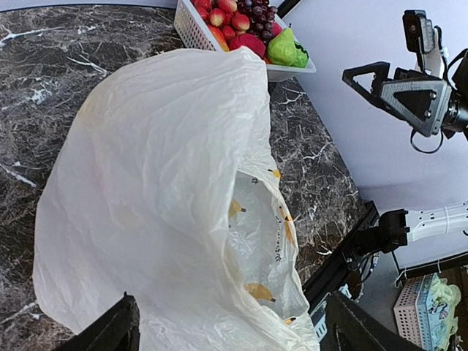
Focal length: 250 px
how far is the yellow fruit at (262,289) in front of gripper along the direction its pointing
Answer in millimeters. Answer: Approximately 154 millimeters
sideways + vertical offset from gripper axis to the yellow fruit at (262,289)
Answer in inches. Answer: Right by 1.6 inches / down by 6.6 inches
